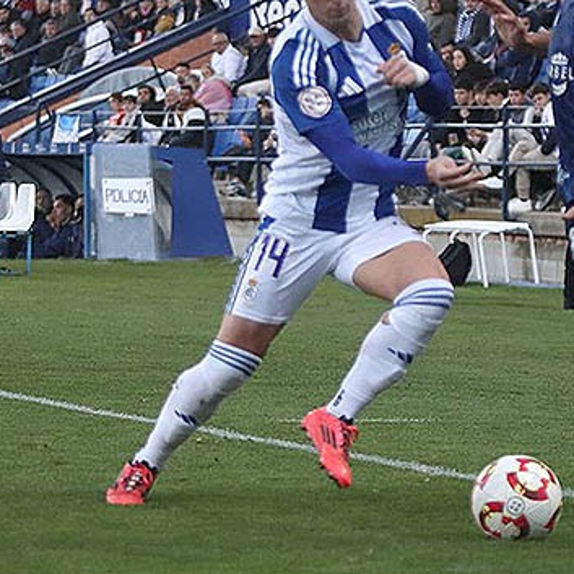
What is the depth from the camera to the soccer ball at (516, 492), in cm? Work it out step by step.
Edge pixels: (469, 497), (564, 497)
Real size across the view ≈ 28.4 cm
Apparent size = 564 − 469 = 95 px
Focal length ≈ 2300 px
Depth = focal length × real size / apparent size = 2300 × 28.4 / 95 = 687.6 cm
